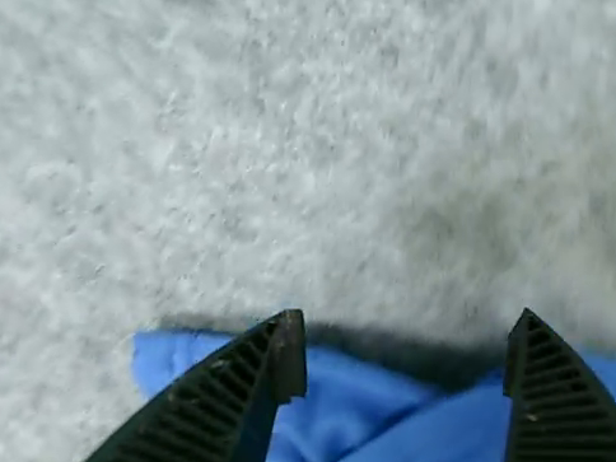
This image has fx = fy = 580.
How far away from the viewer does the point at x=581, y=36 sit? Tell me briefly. 13.0 cm, roughly.
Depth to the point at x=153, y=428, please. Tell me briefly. 9.3 cm, roughly.
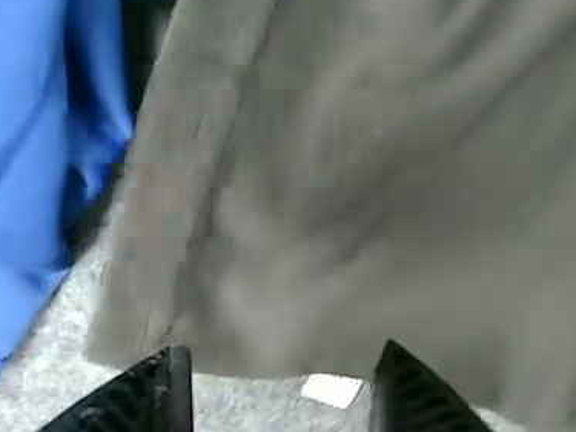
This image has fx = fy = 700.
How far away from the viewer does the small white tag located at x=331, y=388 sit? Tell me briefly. 18.9 cm, roughly.
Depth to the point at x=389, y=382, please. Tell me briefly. 11.7 cm, roughly.
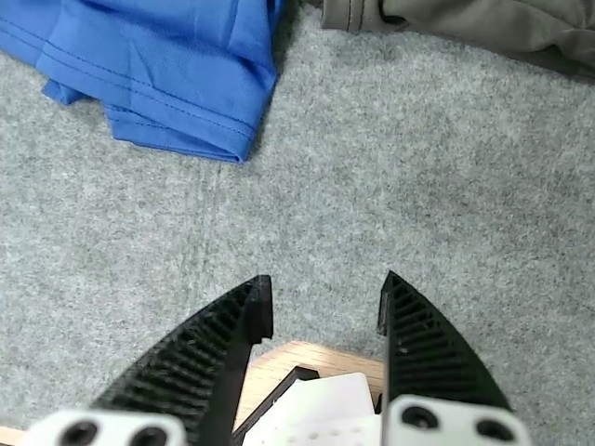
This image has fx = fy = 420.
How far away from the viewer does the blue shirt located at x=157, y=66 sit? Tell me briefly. 21.4 cm, roughly.
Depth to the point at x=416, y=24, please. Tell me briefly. 21.5 cm, roughly.
